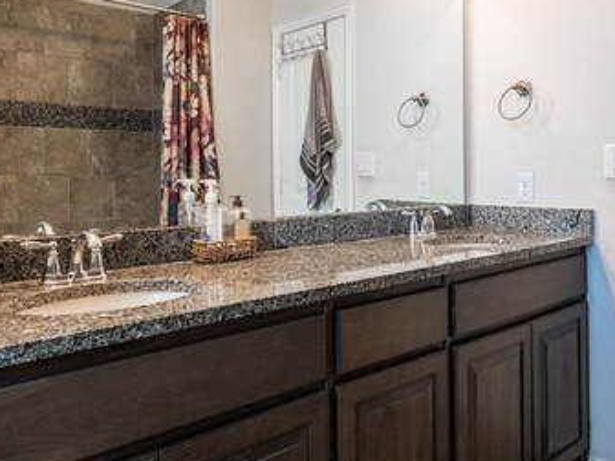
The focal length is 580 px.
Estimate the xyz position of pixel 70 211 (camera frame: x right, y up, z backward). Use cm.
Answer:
(-62, 6, -156)

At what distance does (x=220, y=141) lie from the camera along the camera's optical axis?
6.08 ft

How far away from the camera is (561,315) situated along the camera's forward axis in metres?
2.09

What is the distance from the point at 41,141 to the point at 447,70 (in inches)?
67.0

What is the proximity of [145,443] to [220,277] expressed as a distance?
0.49 metres

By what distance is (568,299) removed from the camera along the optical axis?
2.14 m

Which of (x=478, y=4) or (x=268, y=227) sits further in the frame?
(x=478, y=4)

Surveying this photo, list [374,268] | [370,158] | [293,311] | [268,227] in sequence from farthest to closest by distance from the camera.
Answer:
[370,158] → [268,227] → [374,268] → [293,311]

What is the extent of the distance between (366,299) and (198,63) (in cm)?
90

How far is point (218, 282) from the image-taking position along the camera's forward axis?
4.67 ft

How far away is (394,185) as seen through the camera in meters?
2.39

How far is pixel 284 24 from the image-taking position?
1994 millimetres

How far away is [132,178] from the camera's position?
166 cm

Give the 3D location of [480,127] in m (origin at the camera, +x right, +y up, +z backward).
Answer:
(0.76, 0.46, -2.51)

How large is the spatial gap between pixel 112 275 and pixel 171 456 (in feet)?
1.85

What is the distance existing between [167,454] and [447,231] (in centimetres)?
163

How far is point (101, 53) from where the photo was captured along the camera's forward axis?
160 cm

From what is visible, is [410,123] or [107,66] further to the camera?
[410,123]

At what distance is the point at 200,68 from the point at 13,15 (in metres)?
0.53

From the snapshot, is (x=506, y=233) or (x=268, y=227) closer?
(x=268, y=227)

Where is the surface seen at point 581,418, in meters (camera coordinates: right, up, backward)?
(1.03, -0.70, -2.23)

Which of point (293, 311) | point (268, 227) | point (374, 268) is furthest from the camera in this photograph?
point (268, 227)

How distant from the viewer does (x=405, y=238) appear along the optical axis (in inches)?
89.5
